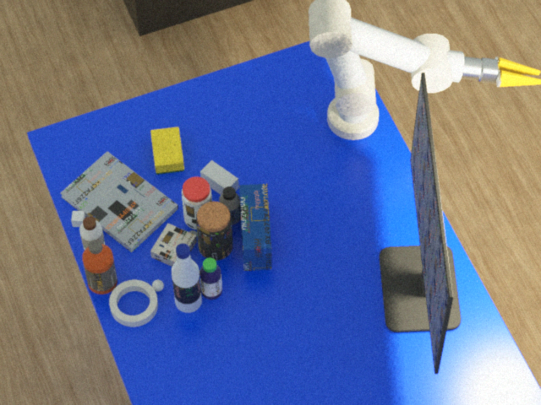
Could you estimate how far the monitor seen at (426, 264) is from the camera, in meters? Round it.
3.3 meters

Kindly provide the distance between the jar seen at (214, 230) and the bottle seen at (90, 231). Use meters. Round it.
0.3 meters

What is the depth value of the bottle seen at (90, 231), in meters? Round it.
3.4 meters

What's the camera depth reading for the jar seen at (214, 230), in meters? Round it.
3.4 meters

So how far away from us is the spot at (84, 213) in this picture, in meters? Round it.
3.5 meters

